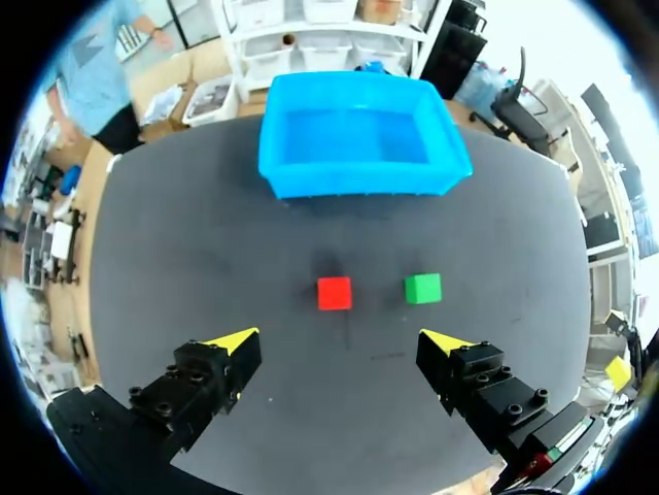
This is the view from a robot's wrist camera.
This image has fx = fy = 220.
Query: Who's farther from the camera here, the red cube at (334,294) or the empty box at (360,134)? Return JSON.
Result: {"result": "empty box"}
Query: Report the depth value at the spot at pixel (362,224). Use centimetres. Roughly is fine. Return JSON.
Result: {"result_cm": 25}
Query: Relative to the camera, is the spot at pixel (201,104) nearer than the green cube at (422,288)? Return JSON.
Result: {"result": false}
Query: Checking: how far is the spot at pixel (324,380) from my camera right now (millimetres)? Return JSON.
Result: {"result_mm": 217}
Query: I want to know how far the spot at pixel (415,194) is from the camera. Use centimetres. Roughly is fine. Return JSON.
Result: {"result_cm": 27}
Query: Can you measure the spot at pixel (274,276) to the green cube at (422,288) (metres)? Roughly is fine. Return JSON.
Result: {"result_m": 0.16}
